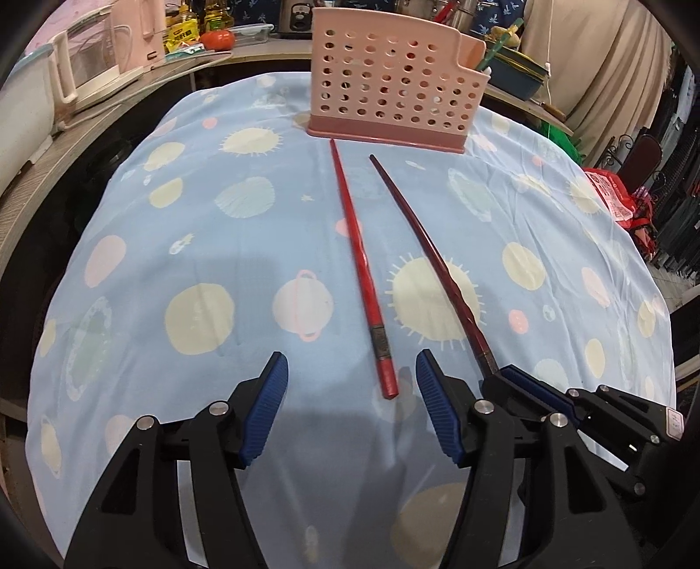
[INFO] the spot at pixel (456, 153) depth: 265 millimeters
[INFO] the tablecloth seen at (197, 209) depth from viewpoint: 180 millimeters
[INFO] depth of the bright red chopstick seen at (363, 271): 166 millimeters
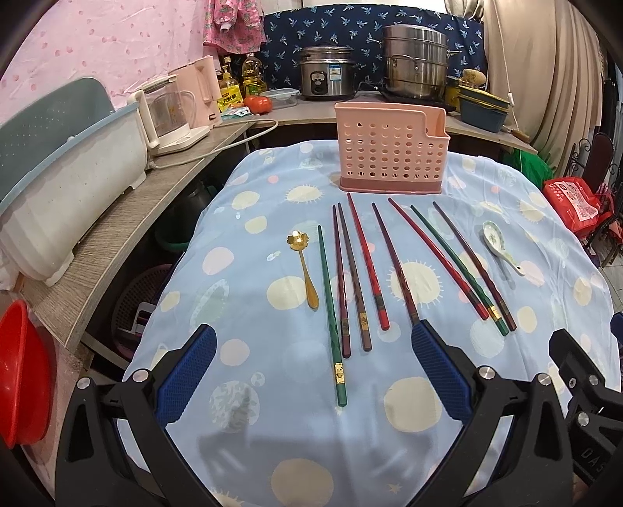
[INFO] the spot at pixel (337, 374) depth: 189 millimeters
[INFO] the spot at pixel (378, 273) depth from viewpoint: 272 millimeters
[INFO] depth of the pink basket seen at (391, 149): 334 millimeters
